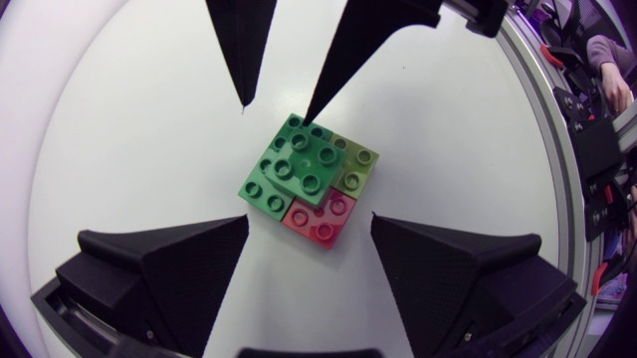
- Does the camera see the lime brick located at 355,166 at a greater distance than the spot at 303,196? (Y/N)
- Y
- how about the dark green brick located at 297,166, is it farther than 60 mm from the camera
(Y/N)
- Y
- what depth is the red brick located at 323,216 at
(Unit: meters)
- Approximately 0.119 m.
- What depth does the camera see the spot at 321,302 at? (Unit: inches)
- Depth: 4.7 in.
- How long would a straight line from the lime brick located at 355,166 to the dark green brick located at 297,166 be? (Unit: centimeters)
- Around 3.7 cm.
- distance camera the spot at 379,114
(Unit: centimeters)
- 16.1 cm.
